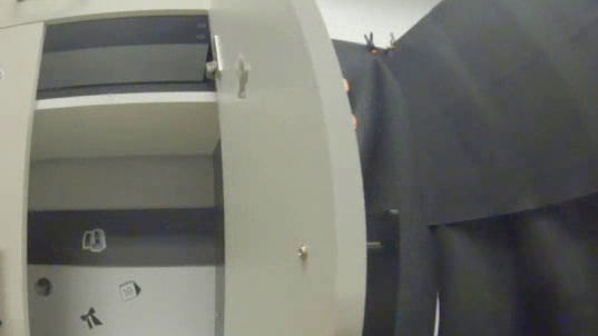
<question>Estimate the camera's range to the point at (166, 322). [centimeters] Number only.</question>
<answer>58.8</answer>
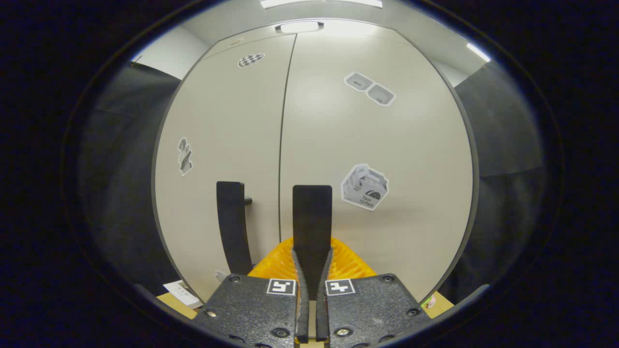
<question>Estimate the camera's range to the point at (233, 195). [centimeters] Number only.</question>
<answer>11.6</answer>
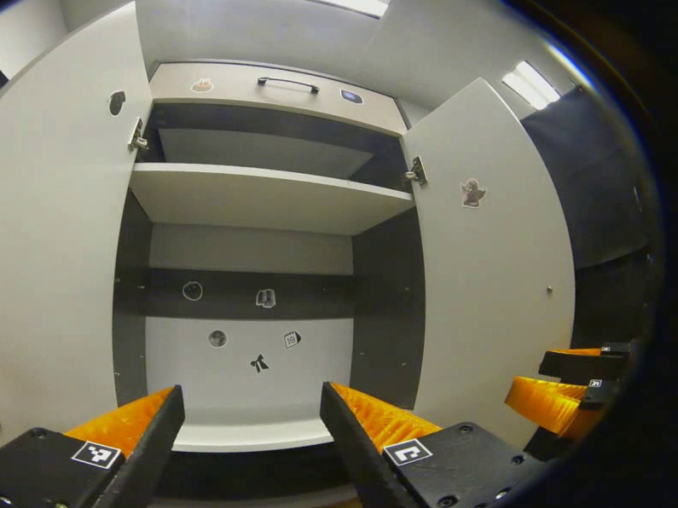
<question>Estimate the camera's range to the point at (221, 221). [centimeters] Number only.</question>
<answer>54.7</answer>
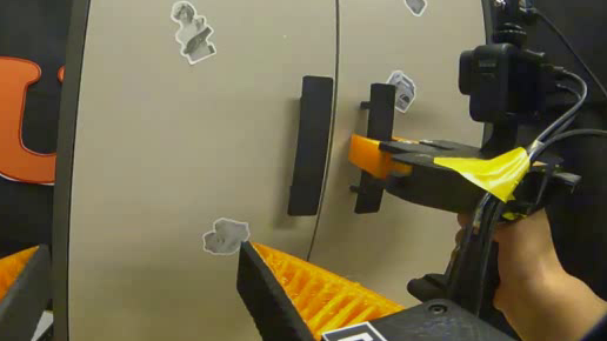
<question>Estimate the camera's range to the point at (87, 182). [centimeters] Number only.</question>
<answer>29.7</answer>
